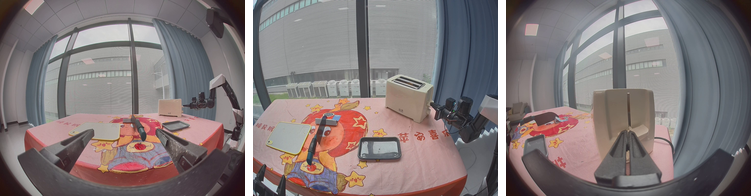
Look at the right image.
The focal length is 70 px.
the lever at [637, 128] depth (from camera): 111 mm
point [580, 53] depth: 1180 mm
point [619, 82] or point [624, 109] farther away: point [619, 82]
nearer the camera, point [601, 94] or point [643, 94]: point [601, 94]
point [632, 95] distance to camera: 111 mm
